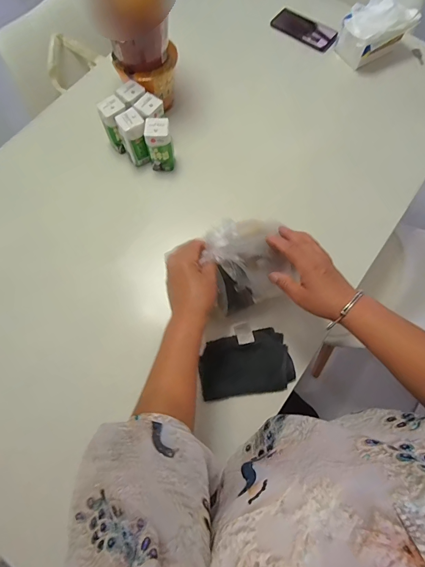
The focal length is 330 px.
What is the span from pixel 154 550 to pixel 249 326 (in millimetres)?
423

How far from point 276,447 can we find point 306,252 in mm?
250

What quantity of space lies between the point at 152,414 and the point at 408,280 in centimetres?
93.0

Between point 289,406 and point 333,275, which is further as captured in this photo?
point 289,406

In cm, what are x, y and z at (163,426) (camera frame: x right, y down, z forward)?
(-4.8, 14.1, 32.2)

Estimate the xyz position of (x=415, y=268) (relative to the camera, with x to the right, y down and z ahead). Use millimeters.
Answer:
(598, -43, 963)

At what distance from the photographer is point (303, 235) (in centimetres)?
49.2

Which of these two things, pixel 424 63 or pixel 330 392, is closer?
pixel 424 63

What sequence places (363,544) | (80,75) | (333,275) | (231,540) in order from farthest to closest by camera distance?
(80,75) > (333,275) > (231,540) > (363,544)

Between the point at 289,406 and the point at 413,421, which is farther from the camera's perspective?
the point at 289,406

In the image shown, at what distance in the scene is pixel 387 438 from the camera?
0.287 meters

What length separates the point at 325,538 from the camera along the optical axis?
0.655ft

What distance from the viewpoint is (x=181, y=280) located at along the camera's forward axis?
437 millimetres

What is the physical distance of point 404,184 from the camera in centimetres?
92.3

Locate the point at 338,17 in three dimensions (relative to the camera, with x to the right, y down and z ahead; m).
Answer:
(0.316, -0.666, 0.828)

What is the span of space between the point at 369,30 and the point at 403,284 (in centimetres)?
67.1

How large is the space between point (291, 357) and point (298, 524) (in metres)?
0.402

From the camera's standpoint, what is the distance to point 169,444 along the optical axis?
311 mm

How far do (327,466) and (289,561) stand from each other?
8.9 centimetres

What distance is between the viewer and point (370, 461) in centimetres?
24.6

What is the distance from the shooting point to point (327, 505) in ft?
0.719

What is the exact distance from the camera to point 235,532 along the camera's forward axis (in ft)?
0.742

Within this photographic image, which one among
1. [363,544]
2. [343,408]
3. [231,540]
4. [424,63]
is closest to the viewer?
[363,544]
